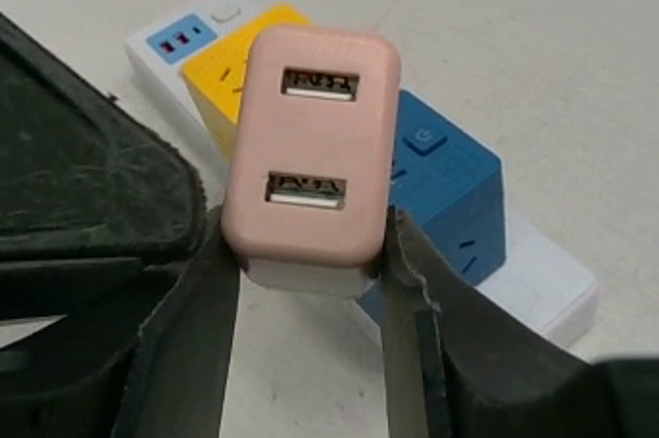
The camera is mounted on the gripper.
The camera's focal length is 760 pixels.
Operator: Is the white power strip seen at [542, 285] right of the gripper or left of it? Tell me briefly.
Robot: right
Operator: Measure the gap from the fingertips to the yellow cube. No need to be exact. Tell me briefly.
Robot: roughly 19cm
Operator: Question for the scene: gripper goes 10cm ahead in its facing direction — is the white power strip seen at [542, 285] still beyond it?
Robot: nope
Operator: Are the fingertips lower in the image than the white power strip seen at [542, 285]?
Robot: nope
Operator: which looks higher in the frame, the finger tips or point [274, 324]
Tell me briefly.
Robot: In the frame, the finger tips appear higher than point [274, 324].
